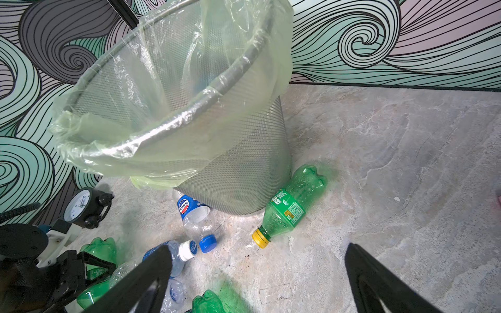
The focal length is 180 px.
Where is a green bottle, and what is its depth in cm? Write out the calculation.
Position in the image: (287, 206)
Endpoints: (257, 243), (316, 173)
Span in pixels = √((316 − 257)² + (243 − 173)²) = 92 px
Actual span ≈ 15.6 cm
Distance from the camera = focal length × actual span ÷ span in pixels = 180 × 15.6 ÷ 92 = 30.5 cm
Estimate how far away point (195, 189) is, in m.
0.228
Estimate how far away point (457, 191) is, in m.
0.280
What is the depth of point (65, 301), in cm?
29.6
